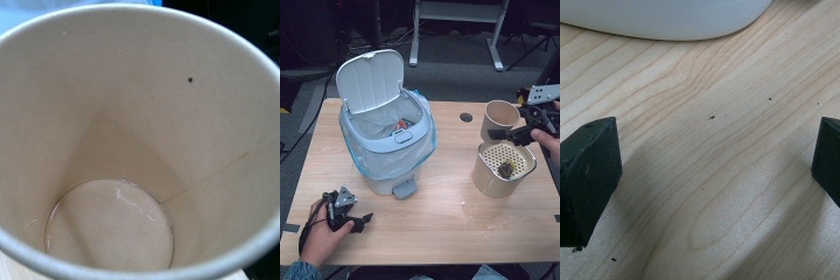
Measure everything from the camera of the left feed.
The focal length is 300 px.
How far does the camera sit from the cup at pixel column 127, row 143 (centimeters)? 14.5 centimeters.
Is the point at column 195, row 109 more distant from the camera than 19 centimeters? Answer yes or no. No.
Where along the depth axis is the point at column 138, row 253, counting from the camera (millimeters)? 132 millimeters.
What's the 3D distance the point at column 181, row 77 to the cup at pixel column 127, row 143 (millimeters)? 53 millimeters.
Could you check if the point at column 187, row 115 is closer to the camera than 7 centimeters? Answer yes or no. No.
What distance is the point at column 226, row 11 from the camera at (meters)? 1.694 meters.
